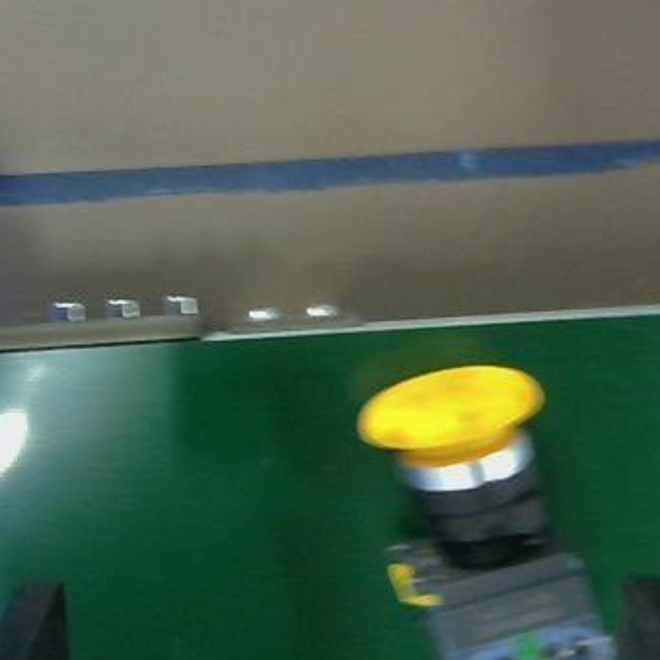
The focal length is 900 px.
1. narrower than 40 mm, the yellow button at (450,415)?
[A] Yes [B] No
A
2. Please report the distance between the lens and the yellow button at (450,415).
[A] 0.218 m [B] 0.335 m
A
